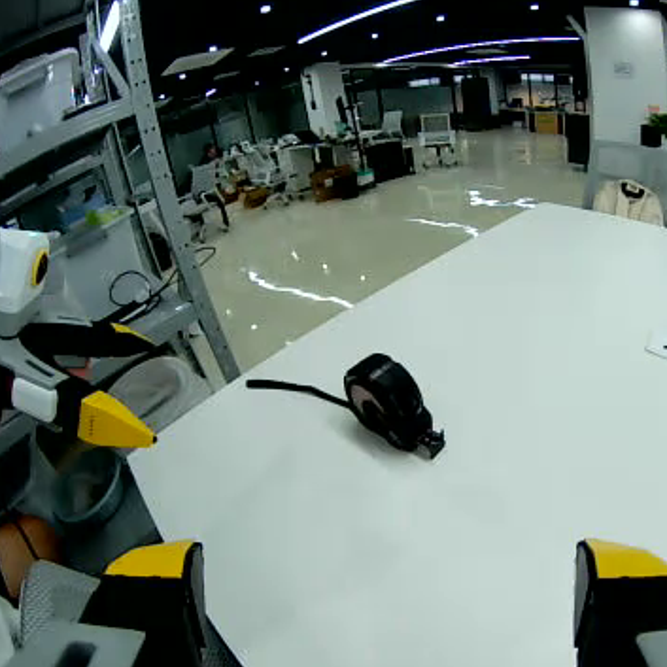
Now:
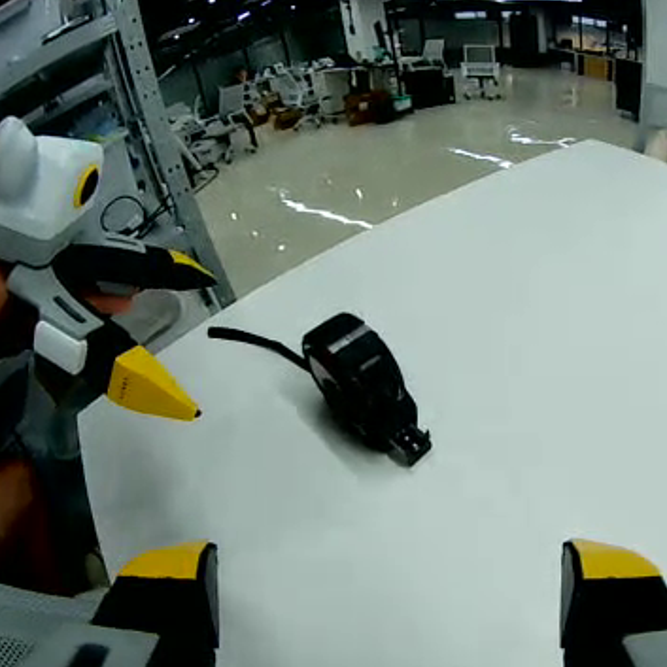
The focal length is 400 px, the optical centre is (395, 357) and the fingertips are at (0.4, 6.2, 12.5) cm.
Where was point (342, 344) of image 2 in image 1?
[379, 373]
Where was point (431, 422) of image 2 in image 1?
[442, 430]
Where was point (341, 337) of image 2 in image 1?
[376, 368]
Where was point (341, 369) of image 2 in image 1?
[381, 390]
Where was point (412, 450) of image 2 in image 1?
[431, 447]
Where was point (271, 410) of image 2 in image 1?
[319, 440]
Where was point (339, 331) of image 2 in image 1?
[374, 365]
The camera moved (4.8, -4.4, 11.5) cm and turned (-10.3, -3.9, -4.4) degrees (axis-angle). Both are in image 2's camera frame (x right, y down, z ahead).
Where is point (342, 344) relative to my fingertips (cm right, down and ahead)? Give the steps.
Same point in image 1: (379, 373)
Lens distortion: small
With the camera's turn undone = (379, 373) rotated by (10.3, 3.9, 4.4) degrees = (408, 301)
Shift in x = 408 - 342 = 66 px
Pixels from centre = 408 - 395 = 13 px
Depth = (focal length * move right - pixels from centre * move ahead) / shift = (400 * 4.8 - 13 * 11.5) / 66 = (1920 - 149.5) / 66 = 1770.5 / 66 = 26.8 cm
Right of the camera = (x - centre x) * depth / focal length = (342 - 395) * 26.8 / 400 = -3.6 cm
Down from the camera = (y - centre y) * depth / focal length = (344 - 357) * 26.8 / 400 = -0.9 cm
From the fingertips = (right, down, depth) - fingertips = (-3.6, -0.9, 26.8) - (0.4, 6.2, 12.5) = (-4.0, -7.1, 14.3) cm
Would closing now pinch that exact spot? no
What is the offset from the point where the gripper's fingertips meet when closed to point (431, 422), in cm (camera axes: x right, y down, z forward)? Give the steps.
Same point in image 1: (442, 430)
Lens distortion: small
With the camera's turn undone = (442, 430) rotated by (10.3, 3.9, 4.4) degrees = (466, 362)
Shift in y = 362 - 422 = -60 px
Pixels from centre = 362 - 357 = 5 px
Depth = (focal length * move down - pixels from centre * move ahead) / shift = (400 * (-4.4) - 5 * 11.5) / (-60) = (-1760 - 57.5) / (-60) = -1817.5 / (-60) = 30.3 cm
Right of the camera = (x - centre x) * depth / focal length = (431 - 395) * 30.3 / 400 = 2.7 cm
Down from the camera = (y - centre y) * depth / focal length = (422 - 357) * 30.3 / 400 = 4.9 cm
From the fingertips = (right, down, depth) - fingertips = (2.7, 4.9, 30.3) - (0.4, 6.2, 12.5) = (2.3, -1.3, 17.8) cm
Would closing now pinch that exact spot? no
